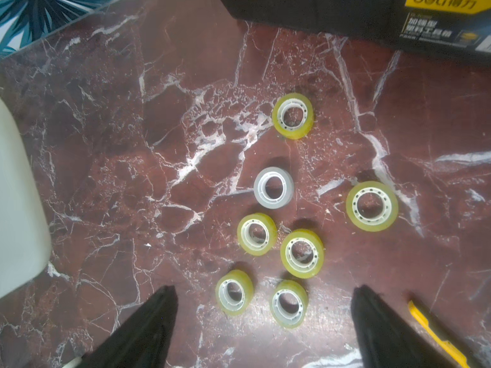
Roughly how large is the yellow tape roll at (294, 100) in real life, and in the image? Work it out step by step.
Actual span ≈ 4.8 cm
Edges: (282, 134), (305, 97)
Apparent span = √((305 - 282)² + (134 - 97)²) = 44 px
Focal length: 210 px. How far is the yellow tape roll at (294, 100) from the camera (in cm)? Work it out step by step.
Distance from the camera = focal length · actual span / apparent span = 210 · 4.8 / 44 = 22.9 cm
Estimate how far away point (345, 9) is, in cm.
20.5
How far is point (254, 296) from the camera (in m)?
0.28
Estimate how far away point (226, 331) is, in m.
0.28
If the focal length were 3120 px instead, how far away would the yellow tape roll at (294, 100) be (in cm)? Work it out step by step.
Distance from the camera = focal length · actual span / apparent span = 3120 · 4.8 / 44 = 340.4 cm
